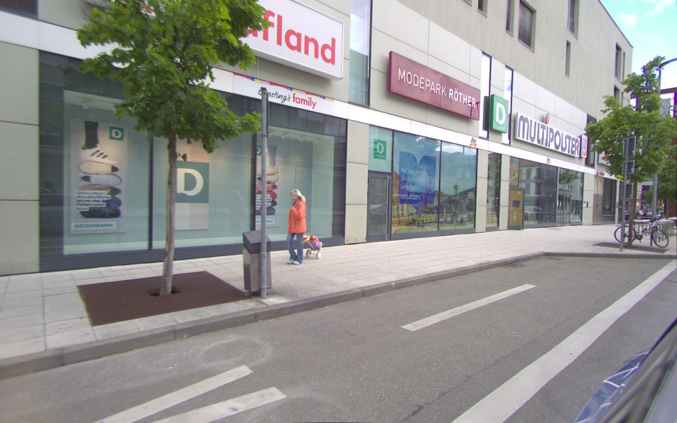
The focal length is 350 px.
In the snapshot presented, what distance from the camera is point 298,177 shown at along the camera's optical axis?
11.0 metres

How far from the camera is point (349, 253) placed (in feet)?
29.3

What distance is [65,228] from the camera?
285 inches

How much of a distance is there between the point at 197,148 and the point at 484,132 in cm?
1305

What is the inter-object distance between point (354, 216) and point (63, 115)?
7.45 metres

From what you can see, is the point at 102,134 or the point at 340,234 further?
the point at 340,234

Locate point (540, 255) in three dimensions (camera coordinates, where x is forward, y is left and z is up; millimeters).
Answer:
(10803, -6359, -1420)

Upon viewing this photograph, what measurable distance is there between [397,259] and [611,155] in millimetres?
10264

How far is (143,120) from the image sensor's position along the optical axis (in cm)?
513

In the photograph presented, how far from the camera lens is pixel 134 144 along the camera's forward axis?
26.2 ft

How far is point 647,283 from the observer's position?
6.90m

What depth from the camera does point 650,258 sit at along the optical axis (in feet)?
34.6

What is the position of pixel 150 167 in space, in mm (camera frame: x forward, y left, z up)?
(8187, 4290, 893)

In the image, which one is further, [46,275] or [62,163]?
[62,163]

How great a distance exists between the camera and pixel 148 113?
191 inches

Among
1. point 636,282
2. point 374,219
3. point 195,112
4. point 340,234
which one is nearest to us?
point 195,112

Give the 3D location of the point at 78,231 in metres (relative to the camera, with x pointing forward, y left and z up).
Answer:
(7.39, 5.38, -0.48)

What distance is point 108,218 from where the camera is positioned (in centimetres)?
757

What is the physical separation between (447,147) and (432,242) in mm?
4398

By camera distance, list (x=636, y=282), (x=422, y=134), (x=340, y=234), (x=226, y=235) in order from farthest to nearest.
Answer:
(x=422, y=134) → (x=340, y=234) → (x=226, y=235) → (x=636, y=282)

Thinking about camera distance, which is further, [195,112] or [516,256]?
[516,256]

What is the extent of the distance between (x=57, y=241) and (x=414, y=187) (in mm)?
10284

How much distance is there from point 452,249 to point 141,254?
8.13 meters
